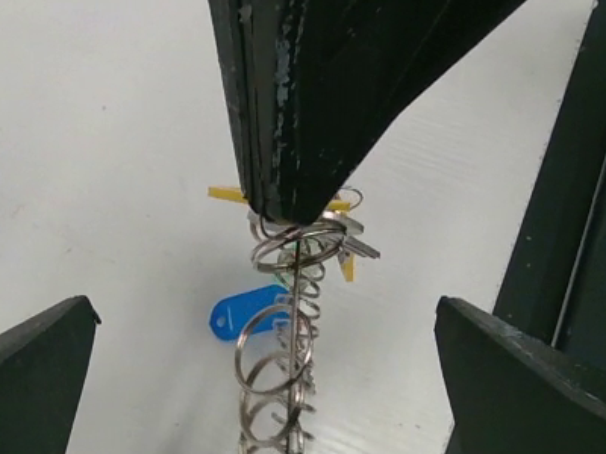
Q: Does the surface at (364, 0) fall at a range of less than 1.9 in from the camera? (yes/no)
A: No.
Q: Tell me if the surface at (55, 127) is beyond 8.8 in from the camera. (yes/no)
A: Yes.
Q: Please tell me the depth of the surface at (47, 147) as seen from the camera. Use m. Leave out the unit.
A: 0.357
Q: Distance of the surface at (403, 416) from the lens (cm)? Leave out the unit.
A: 29.2
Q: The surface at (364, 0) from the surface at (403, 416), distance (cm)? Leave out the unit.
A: 24.3
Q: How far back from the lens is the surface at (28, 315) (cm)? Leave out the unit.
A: 31.0
